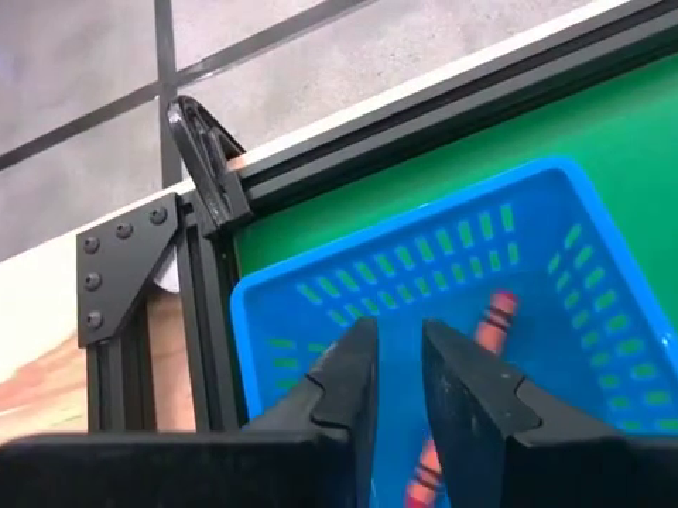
| lateral correction for the orange-red crayon near (490, 333) | right 0.038 m |
| gripper advance to level with the orange-red crayon near (490, 333) | 0.051 m |
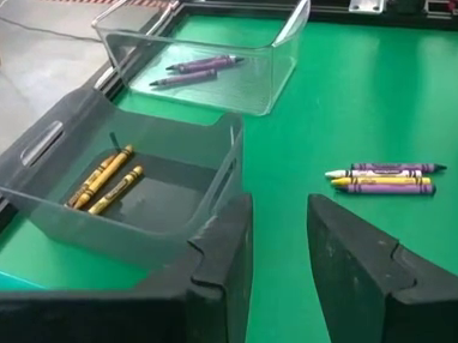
| lateral correction for the purple crayon near (222, 61) | left 0.037 m |
| gripper advance to level with the yellow crayon near (137, 173) | 0.274 m |
